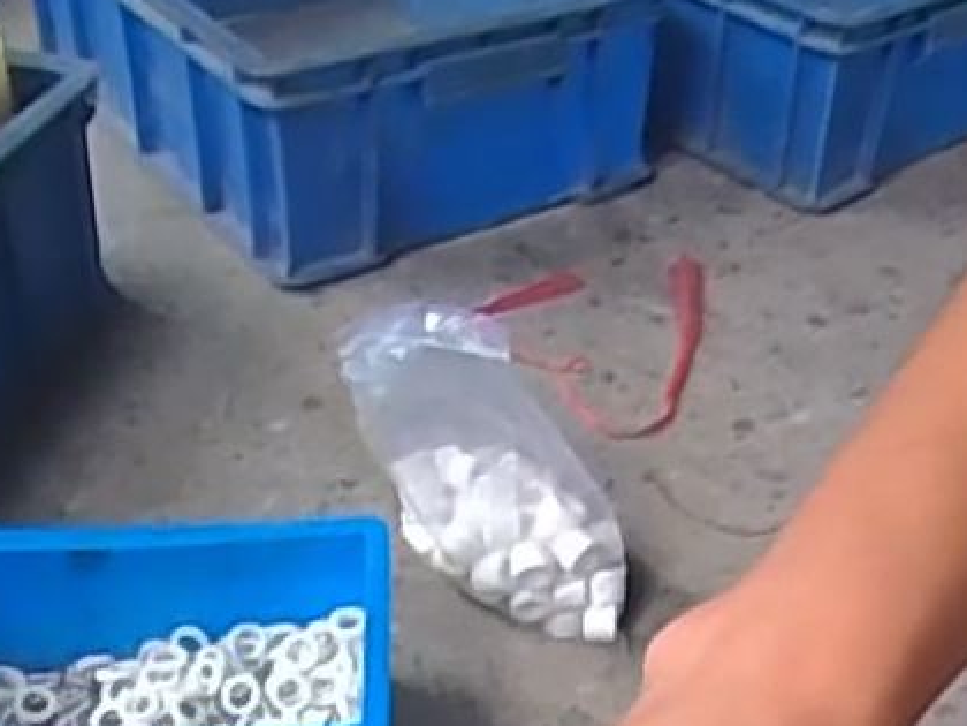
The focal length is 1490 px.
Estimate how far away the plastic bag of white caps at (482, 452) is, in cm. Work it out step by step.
Opposite edges: (383, 312), (589, 643)
Actual size ~ 16.9 cm
Apparent size = sqrt((589 - 383)**2 + (643 - 312)**2) = 390 px
Distance from the camera = focal length * actual size / apparent size = 1490 * 16.9 / 390 = 64.6 cm
